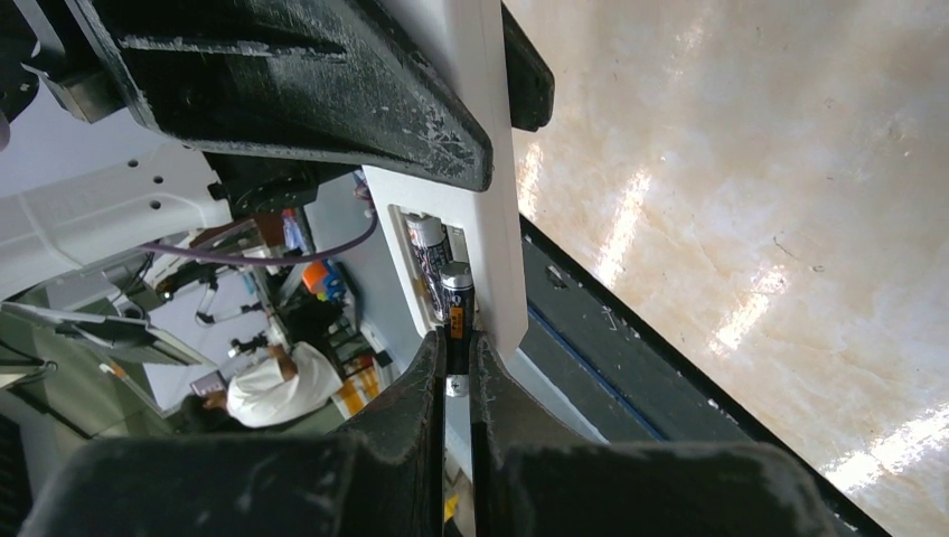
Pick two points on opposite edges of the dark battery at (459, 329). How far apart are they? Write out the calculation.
Physical span ~ 3.8 cm
Edge pixels: (456, 262), (462, 396)
Span in pixels = sqrt((462 - 456)**2 + (396 - 262)**2) = 134 px
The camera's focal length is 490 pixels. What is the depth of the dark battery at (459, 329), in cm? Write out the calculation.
Distance = focal length * physical span / span in pixels = 490 * 3.8 / 134 = 13.9 cm
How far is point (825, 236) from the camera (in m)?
0.17
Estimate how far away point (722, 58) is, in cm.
17.4
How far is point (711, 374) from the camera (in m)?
0.25
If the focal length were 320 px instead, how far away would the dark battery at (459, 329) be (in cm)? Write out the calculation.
Distance = focal length * physical span / span in pixels = 320 * 3.8 / 134 = 9.1 cm
